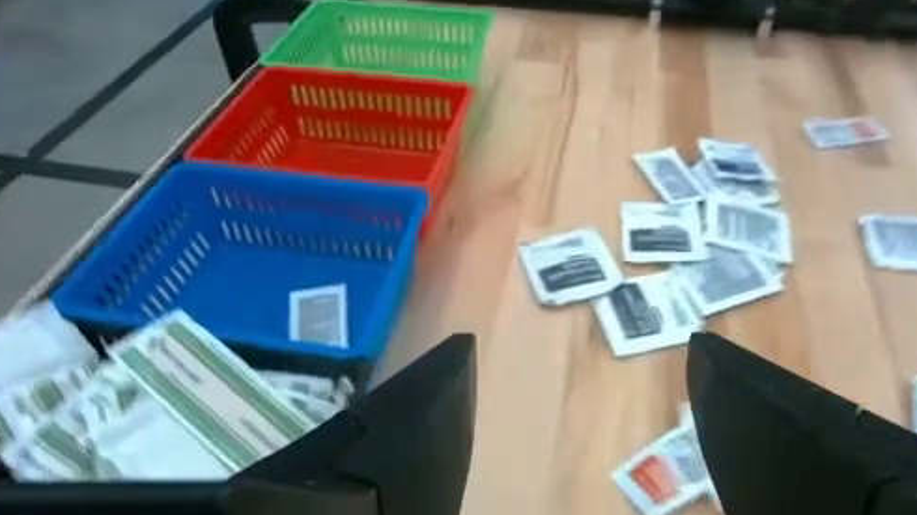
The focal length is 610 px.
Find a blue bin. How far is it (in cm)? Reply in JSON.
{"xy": [238, 236], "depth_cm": 37.0}
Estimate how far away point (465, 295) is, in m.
0.354
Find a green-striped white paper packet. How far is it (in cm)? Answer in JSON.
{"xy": [217, 396], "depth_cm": 24.6}
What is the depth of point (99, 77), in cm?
209.9
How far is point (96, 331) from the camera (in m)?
0.269
